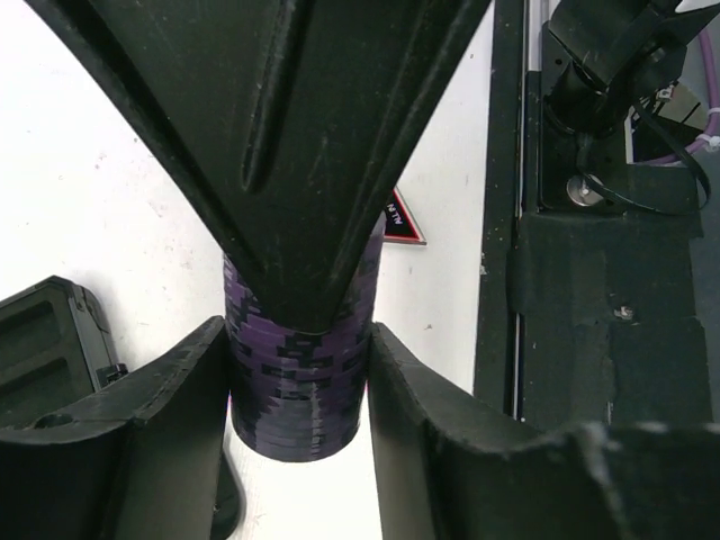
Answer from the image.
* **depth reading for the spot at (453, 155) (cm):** 45.0
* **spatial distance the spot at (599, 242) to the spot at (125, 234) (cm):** 41.5
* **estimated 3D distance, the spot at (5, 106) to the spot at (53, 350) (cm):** 31.2
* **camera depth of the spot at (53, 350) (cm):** 34.8
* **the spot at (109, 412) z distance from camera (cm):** 7.3
